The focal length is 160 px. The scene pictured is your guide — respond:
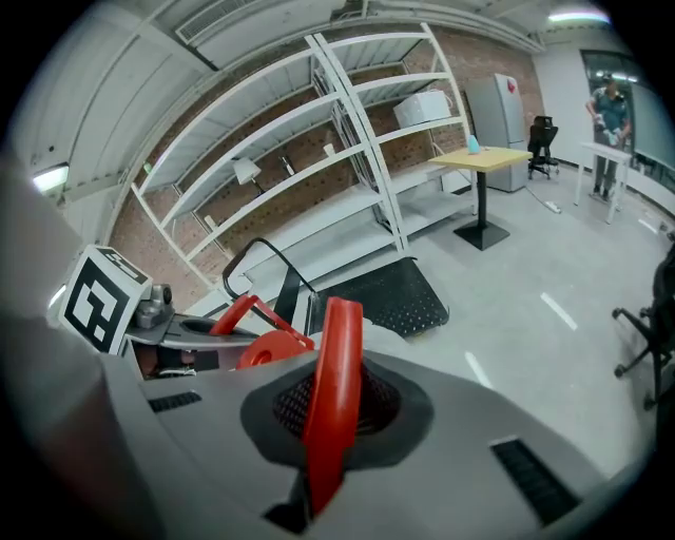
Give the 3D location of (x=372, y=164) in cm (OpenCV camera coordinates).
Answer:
(23.3, -80.9, 107.1)

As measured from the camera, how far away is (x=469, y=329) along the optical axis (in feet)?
2.45

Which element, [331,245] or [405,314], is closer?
[405,314]

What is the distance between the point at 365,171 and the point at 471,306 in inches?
63.52

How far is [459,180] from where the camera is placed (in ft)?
5.76

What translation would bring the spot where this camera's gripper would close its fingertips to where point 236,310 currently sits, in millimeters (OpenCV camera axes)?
(-110, -8, 49)

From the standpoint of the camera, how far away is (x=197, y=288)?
2.06 m

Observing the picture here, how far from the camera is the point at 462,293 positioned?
0.92 metres

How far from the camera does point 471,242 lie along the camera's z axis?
1.17 metres

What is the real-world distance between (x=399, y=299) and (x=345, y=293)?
15.86 inches

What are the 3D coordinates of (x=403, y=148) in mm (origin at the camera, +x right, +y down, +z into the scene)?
(719, -1436, 1536)

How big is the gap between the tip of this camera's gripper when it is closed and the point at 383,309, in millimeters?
884

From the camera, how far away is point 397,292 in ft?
3.21

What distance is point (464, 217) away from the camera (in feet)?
4.84

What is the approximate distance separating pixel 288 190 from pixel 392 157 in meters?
1.27

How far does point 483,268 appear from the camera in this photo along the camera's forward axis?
37.96 inches

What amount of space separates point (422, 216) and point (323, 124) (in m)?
1.42

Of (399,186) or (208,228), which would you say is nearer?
(399,186)

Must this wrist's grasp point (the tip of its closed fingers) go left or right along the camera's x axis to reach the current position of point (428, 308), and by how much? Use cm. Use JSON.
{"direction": "right", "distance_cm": 48.4}

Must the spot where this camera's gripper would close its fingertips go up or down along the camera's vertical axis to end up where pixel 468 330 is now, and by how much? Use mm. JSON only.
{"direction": "down", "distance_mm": 299}

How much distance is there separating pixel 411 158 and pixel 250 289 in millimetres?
2683

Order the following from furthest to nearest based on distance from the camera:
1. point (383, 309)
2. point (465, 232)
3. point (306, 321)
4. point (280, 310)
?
point (465, 232) → point (306, 321) → point (383, 309) → point (280, 310)

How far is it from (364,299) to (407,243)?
80.3cm

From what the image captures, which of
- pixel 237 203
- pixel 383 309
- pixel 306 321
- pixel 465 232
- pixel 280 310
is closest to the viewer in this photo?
pixel 280 310

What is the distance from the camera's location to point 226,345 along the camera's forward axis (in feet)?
0.39

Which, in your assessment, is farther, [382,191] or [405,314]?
[382,191]

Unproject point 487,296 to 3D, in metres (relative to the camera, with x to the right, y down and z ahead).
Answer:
(0.947, 0.176, 0.814)
